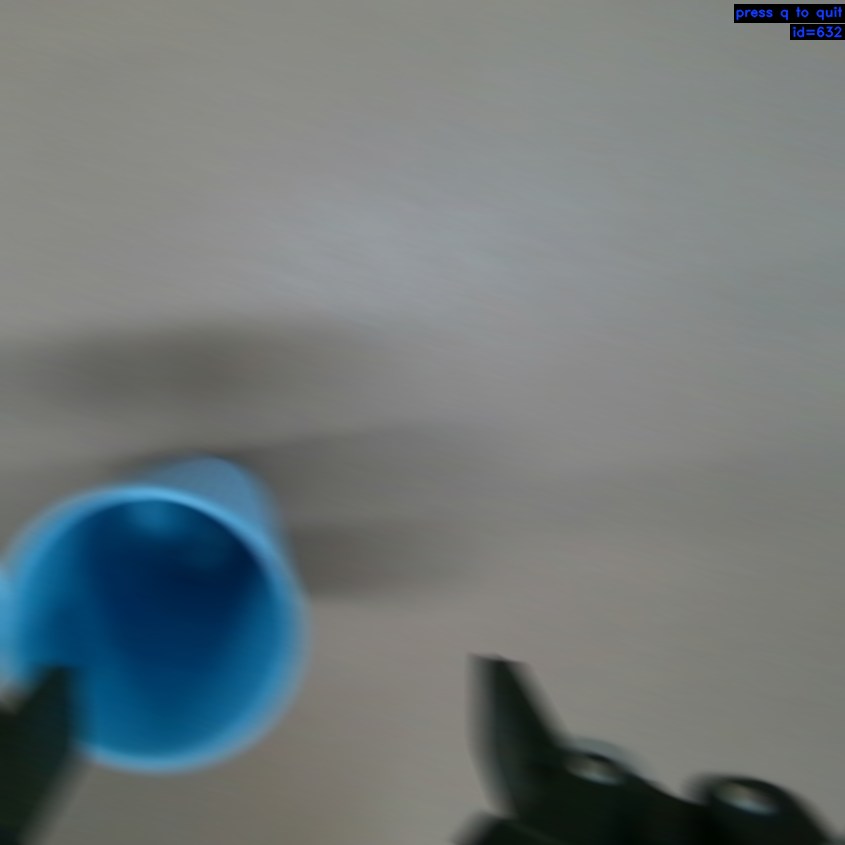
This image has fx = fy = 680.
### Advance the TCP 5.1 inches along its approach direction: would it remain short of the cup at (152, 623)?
No.

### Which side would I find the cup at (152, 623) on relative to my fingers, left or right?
Left.

